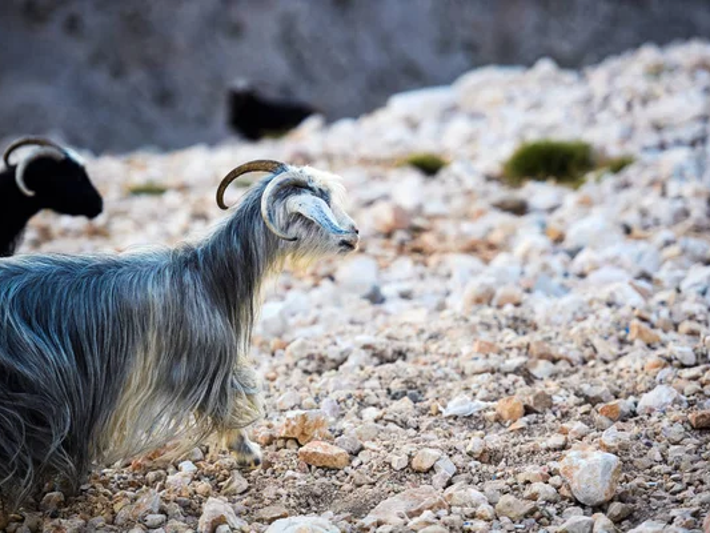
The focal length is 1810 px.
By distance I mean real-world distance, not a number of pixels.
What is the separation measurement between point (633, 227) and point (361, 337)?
13.8ft

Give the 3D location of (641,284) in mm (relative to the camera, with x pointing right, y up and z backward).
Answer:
(1683, -106, -10662)

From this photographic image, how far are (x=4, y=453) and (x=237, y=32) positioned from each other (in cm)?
3329

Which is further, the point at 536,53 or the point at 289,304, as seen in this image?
the point at 536,53

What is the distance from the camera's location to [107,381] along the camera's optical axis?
704cm

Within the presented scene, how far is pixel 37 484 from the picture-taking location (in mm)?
6887

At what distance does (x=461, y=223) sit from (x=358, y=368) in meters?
5.73

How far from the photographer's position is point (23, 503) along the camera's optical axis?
6.88 meters

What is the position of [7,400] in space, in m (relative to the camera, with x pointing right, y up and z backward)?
(-1.26, -0.49, -6.58)

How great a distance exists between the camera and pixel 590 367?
911cm

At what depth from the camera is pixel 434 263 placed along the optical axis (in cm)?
1288

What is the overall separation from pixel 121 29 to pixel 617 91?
60.3ft

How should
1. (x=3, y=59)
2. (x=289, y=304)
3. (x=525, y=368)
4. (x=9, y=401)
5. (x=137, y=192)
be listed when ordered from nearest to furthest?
1. (x=9, y=401)
2. (x=525, y=368)
3. (x=289, y=304)
4. (x=137, y=192)
5. (x=3, y=59)

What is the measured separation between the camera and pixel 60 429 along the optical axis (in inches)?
267

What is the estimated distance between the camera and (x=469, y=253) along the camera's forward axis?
13.3 metres

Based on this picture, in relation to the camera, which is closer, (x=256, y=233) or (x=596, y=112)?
(x=256, y=233)

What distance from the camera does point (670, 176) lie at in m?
15.0

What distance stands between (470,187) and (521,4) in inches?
994

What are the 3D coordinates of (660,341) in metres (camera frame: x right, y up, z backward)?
(1.58, -0.39, -9.42)

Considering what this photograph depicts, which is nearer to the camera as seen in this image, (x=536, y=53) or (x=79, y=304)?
(x=79, y=304)

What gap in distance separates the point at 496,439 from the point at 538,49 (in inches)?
1331

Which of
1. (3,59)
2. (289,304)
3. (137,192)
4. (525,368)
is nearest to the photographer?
(525,368)

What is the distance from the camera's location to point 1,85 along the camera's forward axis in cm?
3473
